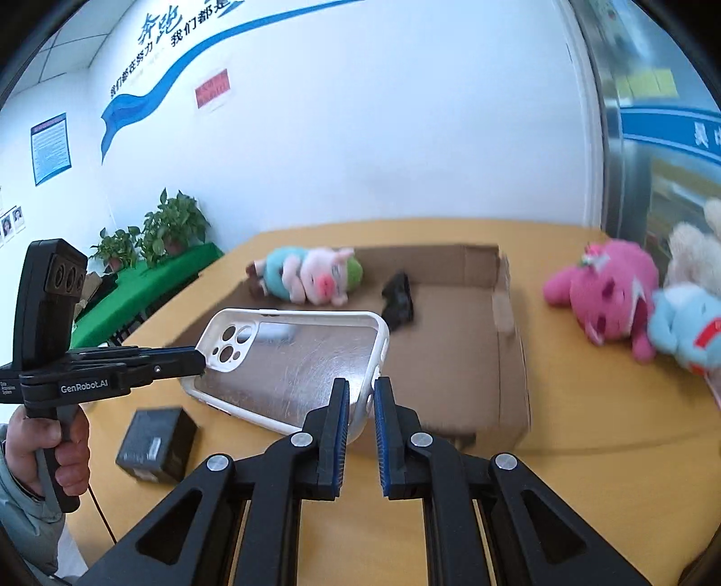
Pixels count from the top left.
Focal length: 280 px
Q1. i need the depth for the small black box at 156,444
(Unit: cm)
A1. 23.5 centimeters, roughly.

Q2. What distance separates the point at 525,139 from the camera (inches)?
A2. Looks like 23.6 inches.

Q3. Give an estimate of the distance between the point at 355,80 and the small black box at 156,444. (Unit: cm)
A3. I get 102.1 centimeters.

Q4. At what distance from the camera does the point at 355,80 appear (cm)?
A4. Somewhere near 65.5 centimeters.

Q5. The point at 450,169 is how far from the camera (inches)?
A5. Close to 29.4 inches.

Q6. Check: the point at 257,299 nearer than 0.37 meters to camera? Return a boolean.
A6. False

